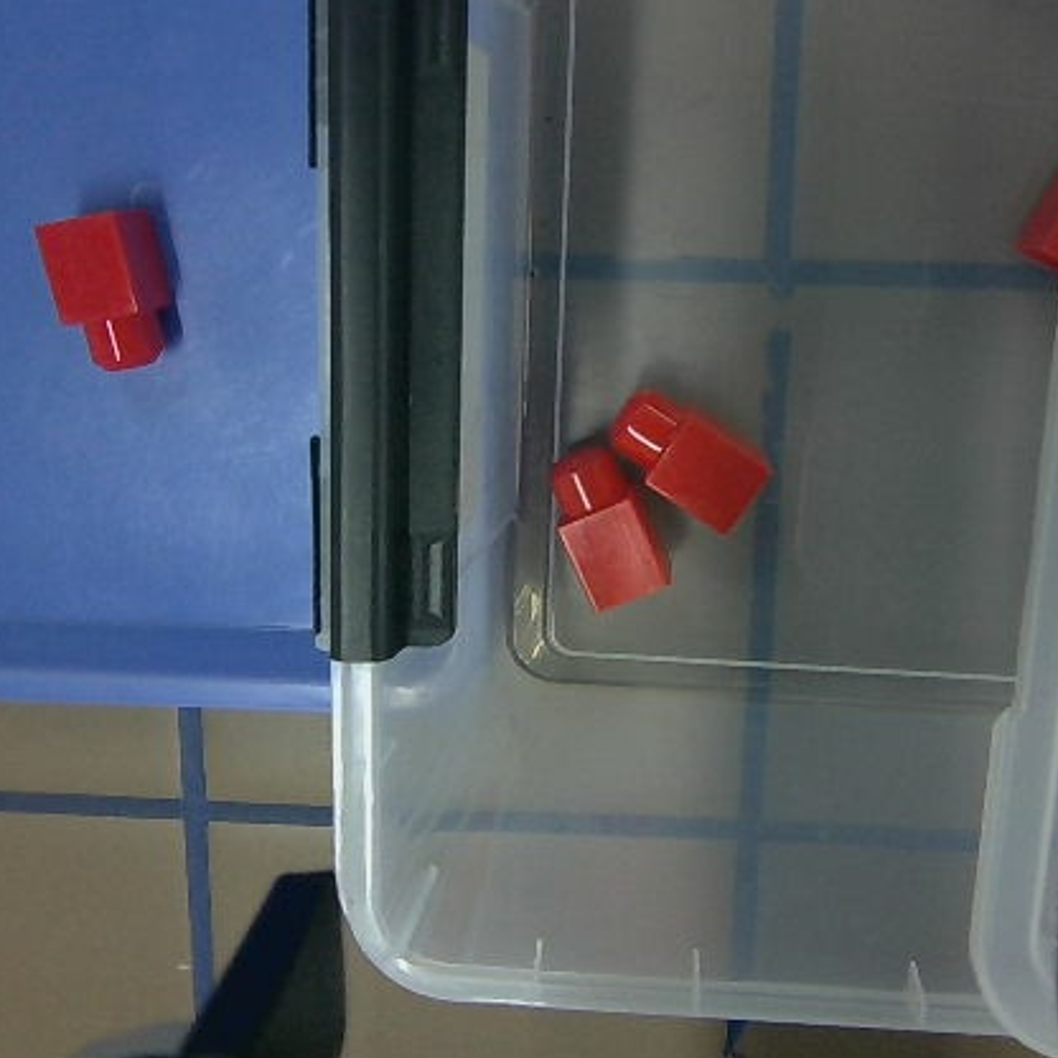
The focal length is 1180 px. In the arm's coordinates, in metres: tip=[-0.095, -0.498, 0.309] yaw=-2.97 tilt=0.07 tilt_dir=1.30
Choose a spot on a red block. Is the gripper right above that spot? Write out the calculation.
Red block: pixel (693, 461)
Spot straight below the gripper: (664, 493)
Error right in the image ~ 0.010 m
Error up in the image ~ 0.010 m
Image right, in the arm's axes = (cos(yaw), sin(yaw)) = (cos(-2.97), sin(-2.97)) = (-0.985, -0.171)
Image up, in the arm's axes = (-sin(yaw), cos(yaw)) = (0.171, -0.985)
Move = error right * image right + error up * image up = 0.010 * (-0.985, -0.171) + 0.010 * (0.171, -0.985) = (-0.008, -0.012) m
Goal = tip + move = (-0.095, -0.498) + (-0.008, -0.012) = (-0.103, -0.510) m
Distance to move = sqrt((-0.008)**2 + (-0.012)**2) = 0.014 m
Lined up (within 0.02 m)? 0.014 < 0.02, so yes
